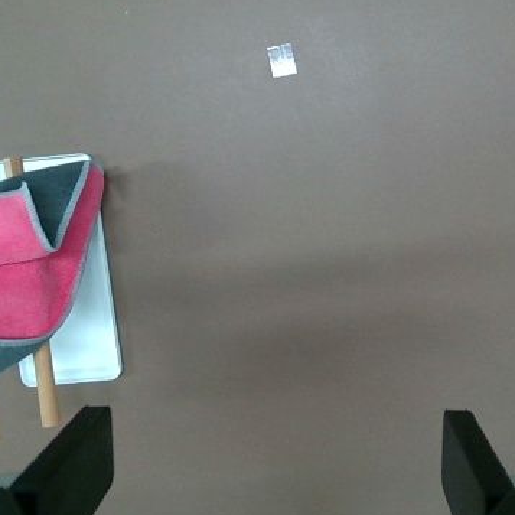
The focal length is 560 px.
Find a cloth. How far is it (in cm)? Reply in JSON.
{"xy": [9, 243], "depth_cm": 44.9}
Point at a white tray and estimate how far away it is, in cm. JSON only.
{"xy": [85, 344], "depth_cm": 59.3}
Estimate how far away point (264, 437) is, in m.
0.609
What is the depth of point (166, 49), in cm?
56.5
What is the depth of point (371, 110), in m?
0.571
